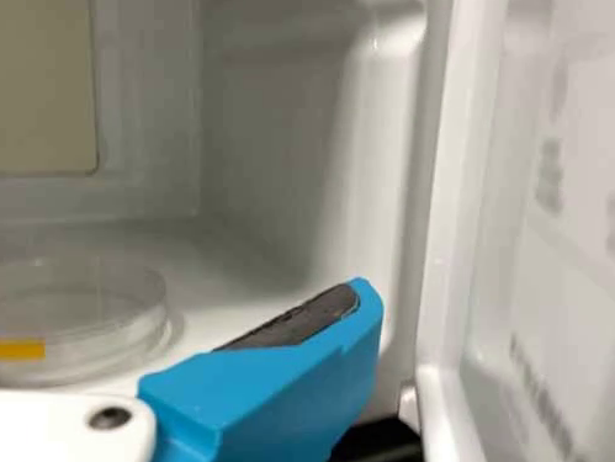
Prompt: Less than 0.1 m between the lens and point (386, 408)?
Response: Nope

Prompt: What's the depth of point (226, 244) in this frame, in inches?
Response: 14.4 in or so.

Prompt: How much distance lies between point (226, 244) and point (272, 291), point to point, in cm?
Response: About 9.1 cm.

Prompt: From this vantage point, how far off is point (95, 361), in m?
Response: It's about 0.197 m away.

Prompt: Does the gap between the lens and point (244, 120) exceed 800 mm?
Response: Nope

